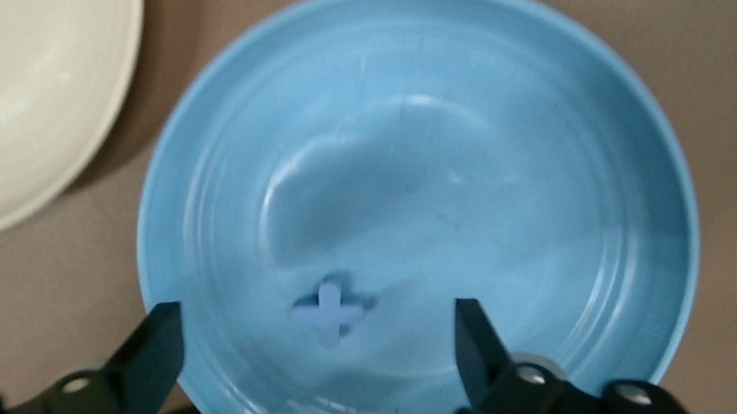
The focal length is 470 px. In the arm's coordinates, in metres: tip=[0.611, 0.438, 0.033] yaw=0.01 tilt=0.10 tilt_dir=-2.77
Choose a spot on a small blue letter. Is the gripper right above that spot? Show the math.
Small blue letter: at (332, 308)
Where the gripper would land: (326, 278)
Offset right in the image ≈ 0.002 m
Offset up in the image ≈ -0.012 m
Image right, in the arm's axes = (cos(yaw), sin(yaw)) = (cos(0.01), sin(0.01)) = (1.000, 0.010)
Image up, in the arm's axes = (-sin(yaw), cos(yaw)) = (-0.010, 1.000)
Move = offset right × image right + offset up × image up = 0.002 × (1.000, 0.010) + (-0.012) × (-0.010, 1.000) = (0.002, -0.012) m
New position = tip + move = (0.611, 0.438) + (0.002, -0.012) = (0.613, 0.426) m
Distance to move = √(0.002² + (-0.012)²) = 0.012 m
Lined up (within 0.02 m)? 0.012 < 0.02, so yes
